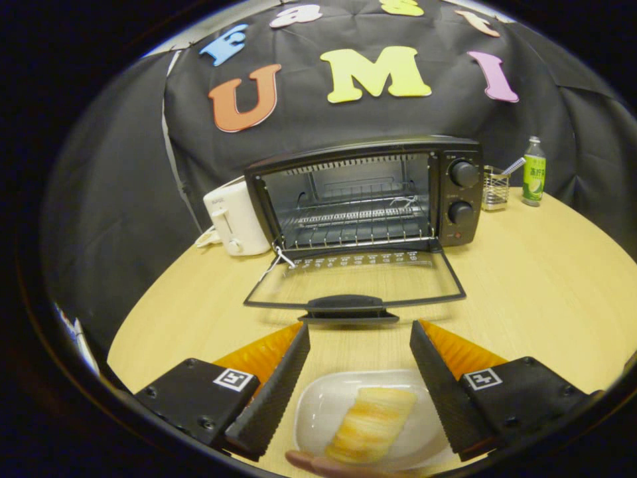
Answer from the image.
- Say the depth of the point at column 501, row 175. Report lengths in cm.
- 30.6 cm.
- Report the depth value at the point at column 346, row 149. Report lengths in cm.
- 24.0 cm.
- Checking: how far is the point at column 509, row 277 from my camera right now, in cm?
- 20.4 cm.
- distance from camera to the point at column 311, row 243, in cm?
- 34.9 cm.
- How much distance lies between the point at column 250, row 366 and the point at column 291, row 285, point to point, in cm?
- 23.7 cm.
- What's the distance to the point at column 250, row 366 from the camera position, in cm?
- 8.8 cm.
